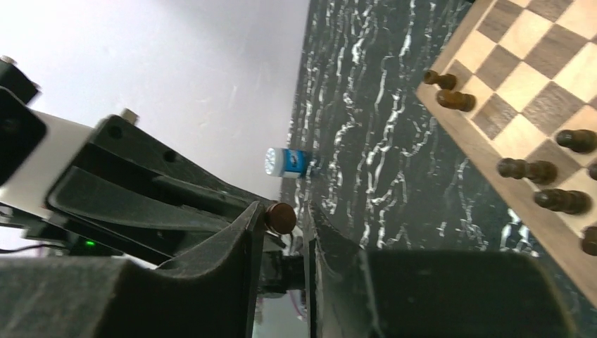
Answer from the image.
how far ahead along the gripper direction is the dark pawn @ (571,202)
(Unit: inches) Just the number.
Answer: 0.9
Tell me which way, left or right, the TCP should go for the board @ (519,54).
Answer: right
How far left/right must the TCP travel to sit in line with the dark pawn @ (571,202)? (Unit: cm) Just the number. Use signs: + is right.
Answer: +17.9
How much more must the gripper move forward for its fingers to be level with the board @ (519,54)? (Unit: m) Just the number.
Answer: 0.146
